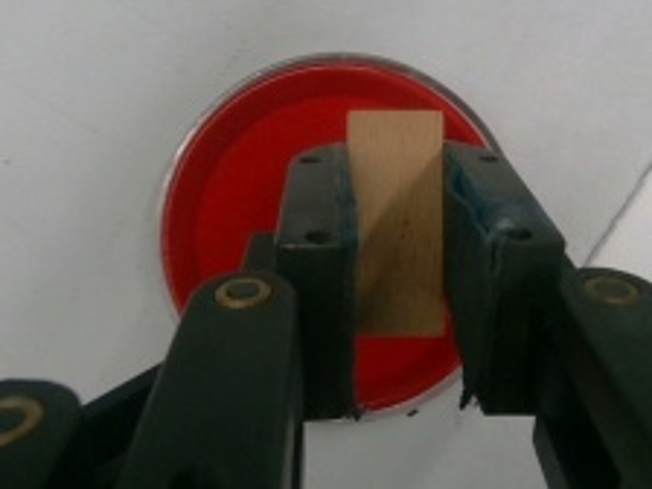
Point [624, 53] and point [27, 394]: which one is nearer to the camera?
point [27, 394]
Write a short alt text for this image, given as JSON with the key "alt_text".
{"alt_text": "Gripper jaws holding a wooden block above a round red dish"}
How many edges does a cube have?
A cube has 12 edges.
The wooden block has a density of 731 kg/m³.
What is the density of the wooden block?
731 kg/m³
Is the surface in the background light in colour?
Yes, it is light.
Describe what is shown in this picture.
A dark robotic gripper holds a light wooden block over a round red dish or lid on a pale surface.
